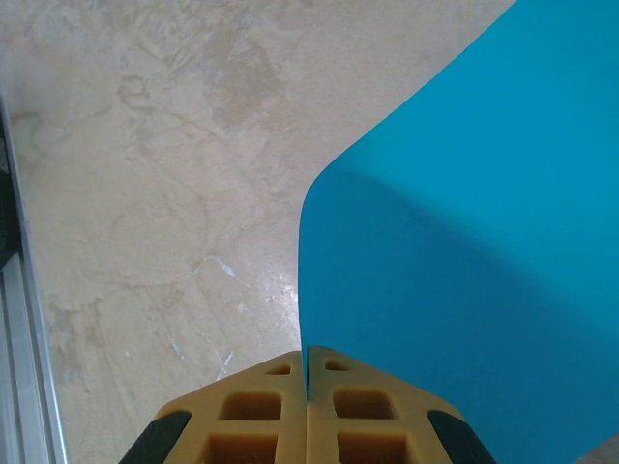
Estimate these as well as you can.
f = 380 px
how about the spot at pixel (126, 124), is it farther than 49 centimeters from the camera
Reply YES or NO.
NO

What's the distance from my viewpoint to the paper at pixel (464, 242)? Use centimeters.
about 12.2 centimeters

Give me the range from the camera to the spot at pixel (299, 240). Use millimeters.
about 159 millimeters

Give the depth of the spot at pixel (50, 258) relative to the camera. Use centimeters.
about 26.0 centimeters

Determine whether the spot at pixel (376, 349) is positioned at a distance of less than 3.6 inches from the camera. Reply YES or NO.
NO

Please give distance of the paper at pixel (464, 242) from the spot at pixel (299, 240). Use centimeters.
about 6.5 centimeters

